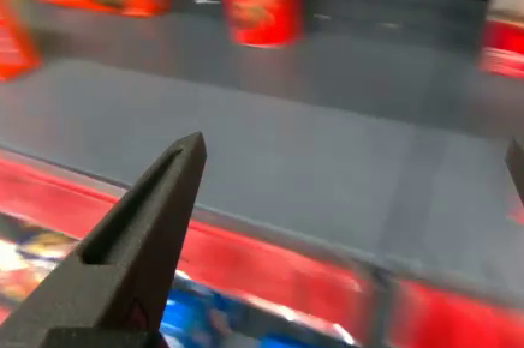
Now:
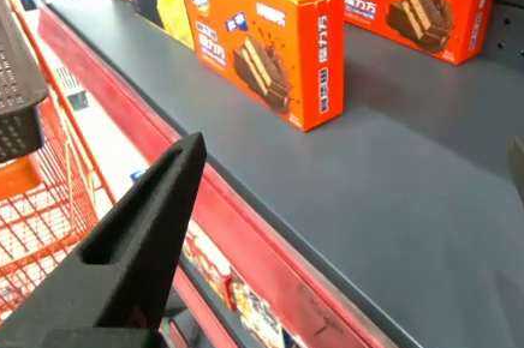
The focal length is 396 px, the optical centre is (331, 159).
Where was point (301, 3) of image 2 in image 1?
out of view
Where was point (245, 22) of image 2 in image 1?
out of view
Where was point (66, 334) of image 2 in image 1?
on the gripper
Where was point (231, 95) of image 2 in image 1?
out of view
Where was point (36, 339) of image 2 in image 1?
on the gripper
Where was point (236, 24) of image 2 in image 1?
out of view
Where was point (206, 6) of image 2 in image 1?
out of view
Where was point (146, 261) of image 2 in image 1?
on the gripper
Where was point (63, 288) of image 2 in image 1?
on the gripper
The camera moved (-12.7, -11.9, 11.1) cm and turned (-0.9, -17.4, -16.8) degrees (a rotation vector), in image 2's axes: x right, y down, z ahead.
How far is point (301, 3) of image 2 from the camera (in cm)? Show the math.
Match in image 1: out of view, so can't triangulate
Depth ≈ 27.4 cm
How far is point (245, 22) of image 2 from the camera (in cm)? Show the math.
Match in image 1: out of view, so can't triangulate
Depth ≈ 32.9 cm
